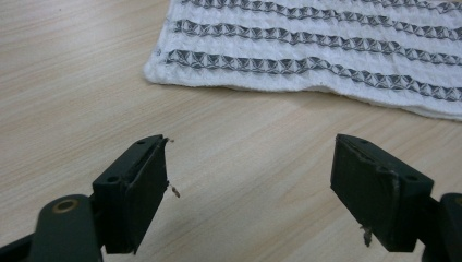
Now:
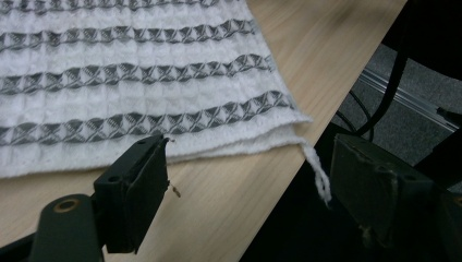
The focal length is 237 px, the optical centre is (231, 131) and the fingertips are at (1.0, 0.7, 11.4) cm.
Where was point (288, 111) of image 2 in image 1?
out of view
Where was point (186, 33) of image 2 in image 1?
[426, 30]
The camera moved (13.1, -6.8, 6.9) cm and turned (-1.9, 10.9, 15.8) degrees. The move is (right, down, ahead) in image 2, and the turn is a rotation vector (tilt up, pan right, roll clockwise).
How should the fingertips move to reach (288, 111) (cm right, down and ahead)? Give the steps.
Match in image 1: out of view, so can't triangulate
Estimated depth: about 13.4 cm
Right of the camera = (x - centre x) * depth / focal length = (288 - 231) * 13.4 / 237 = 3.2 cm
Down from the camera = (y - centre y) * depth / focal length = (111 - 131) * 13.4 / 237 = -1.1 cm
From the fingertips = (right, down, depth) - fingertips = (3.2, -1.1, 13.4) - (1.0, 0.7, 11.4) = (2.2, -1.8, 2.0) cm
Between the fingers? no
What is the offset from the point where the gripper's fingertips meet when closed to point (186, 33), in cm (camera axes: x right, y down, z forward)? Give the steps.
Match in image 1: (426, 30)
Lens distortion: small
With the camera's turn undone = (426, 30) rotated by (1.9, -10.9, -15.8) degrees = (332, -6)
Shift in x = 332 - 186 = 146 px
Pixels from centre = 332 - 231 = 101 px
Depth = (focal length * move right - pixels from centre * move ahead) / shift = (237 * 13.1 - 101 * 6.9) / 146 = (3104.7 - 696.9) / 146 = 2407.8 / 146 = 16.5 cm
Right of the camera = (x - centre x) * depth / focal length = (186 - 231) * 16.5 / 237 = -3.1 cm
Down from the camera = (y - centre y) * depth / focal length = (33 - 131) * 16.5 / 237 = -6.8 cm
From the fingertips = (right, down, depth) - fingertips = (-3.1, -6.8, 16.5) - (1.0, 0.7, 11.4) = (-4.1, -7.5, 5.1) cm
Between the fingers? no
